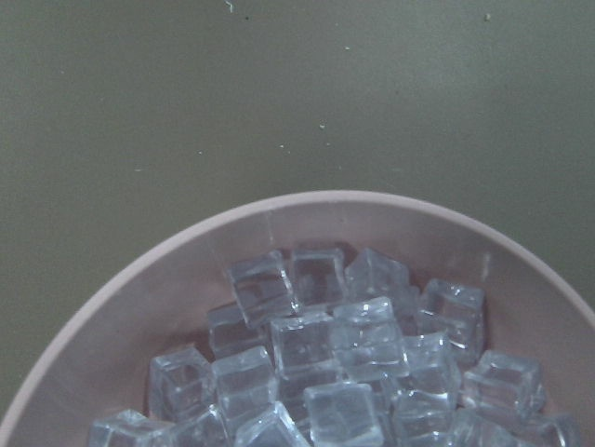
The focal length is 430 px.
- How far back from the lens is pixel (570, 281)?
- 10 in
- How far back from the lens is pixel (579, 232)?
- 10 in
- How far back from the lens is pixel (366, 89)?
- 10 in
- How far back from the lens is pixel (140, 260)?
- 5 in
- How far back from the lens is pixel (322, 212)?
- 6 in
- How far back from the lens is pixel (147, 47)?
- 9 in
